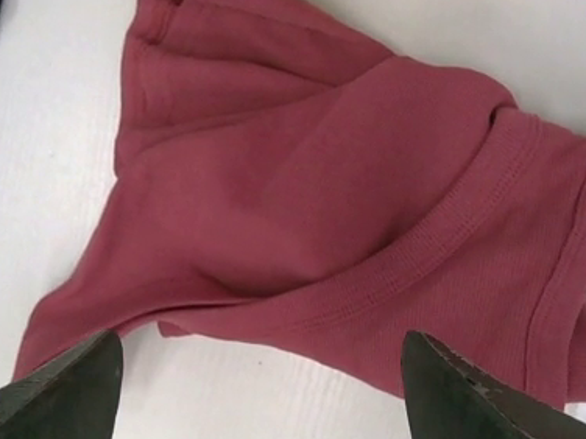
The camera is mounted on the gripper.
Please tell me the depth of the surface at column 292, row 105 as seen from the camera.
29.1 cm

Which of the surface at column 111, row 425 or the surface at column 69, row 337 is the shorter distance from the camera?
The surface at column 111, row 425

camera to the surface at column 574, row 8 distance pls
28.4 cm

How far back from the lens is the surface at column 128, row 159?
31.7 cm

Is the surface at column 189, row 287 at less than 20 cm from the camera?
No

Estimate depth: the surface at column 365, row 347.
26.1 cm

